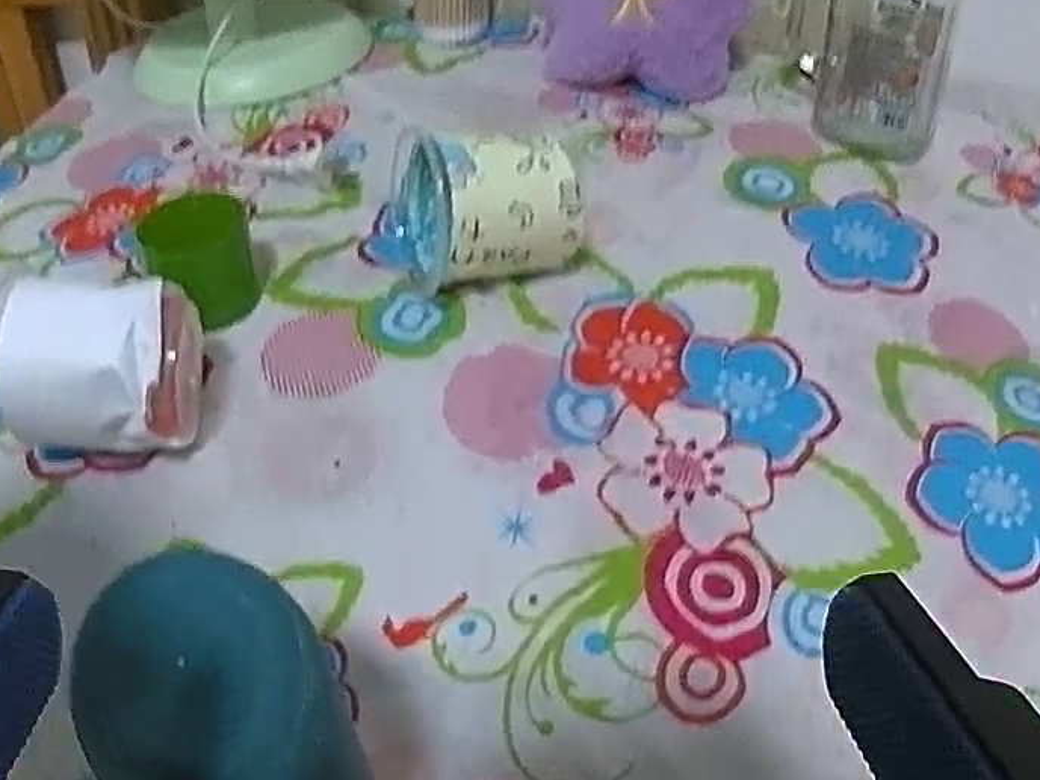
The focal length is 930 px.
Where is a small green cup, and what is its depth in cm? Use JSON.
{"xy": [191, 241], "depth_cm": 41.9}
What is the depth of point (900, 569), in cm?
29.3
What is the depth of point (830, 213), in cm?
46.7
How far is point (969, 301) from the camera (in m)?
0.41
